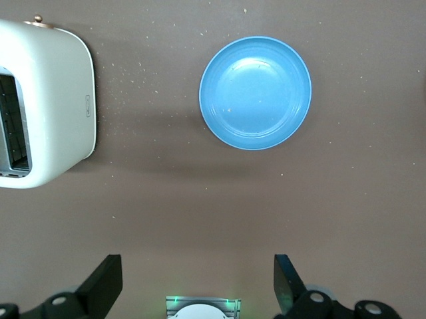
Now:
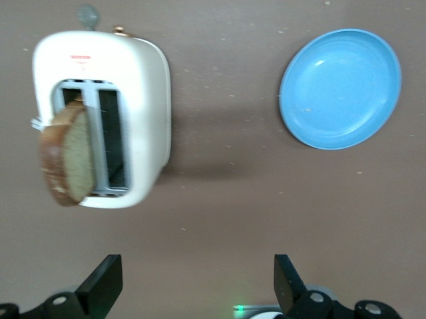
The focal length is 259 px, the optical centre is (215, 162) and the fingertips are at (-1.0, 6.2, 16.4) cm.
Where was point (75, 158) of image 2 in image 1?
out of view
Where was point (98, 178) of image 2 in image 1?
[1, 158]
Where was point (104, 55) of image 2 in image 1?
out of view
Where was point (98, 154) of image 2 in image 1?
out of view
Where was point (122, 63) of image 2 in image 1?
[14, 50]
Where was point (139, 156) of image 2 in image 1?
[37, 140]
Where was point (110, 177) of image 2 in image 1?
[18, 158]
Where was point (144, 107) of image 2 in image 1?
[39, 94]
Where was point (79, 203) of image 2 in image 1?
out of view
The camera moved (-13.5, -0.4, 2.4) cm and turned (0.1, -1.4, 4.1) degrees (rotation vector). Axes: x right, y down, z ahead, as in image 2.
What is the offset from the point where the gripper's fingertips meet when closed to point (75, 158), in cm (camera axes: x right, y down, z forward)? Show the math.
Match in image 1: out of view, so can't triangulate
Depth ≈ 27.8 cm
Right of the camera = (x - centre x) · depth / focal length = (75 - 215) · 27.8 / 259 = -15.0 cm
Down from the camera = (y - centre y) · depth / focal length = (158 - 162) · 27.8 / 259 = -0.4 cm
Offset = (right, down, depth) - fingertips = (-15.0, -0.4, 27.8) - (-1.0, 6.2, 16.4) = (-14.0, -6.6, 11.4) cm
Would closing now pinch that exact spot? no
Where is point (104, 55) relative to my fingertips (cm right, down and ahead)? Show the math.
Match in image 1: out of view, so can't triangulate
Depth ≈ 27.9 cm
Right of the camera ≈ -12.1 cm
Down from the camera ≈ -11.7 cm
Offset = (right, down, depth) - fingertips = (-12.1, -11.7, 27.9) - (-1.0, 6.2, 16.4) = (-11.1, -17.9, 11.5) cm
Would closing now pinch that exact spot? no
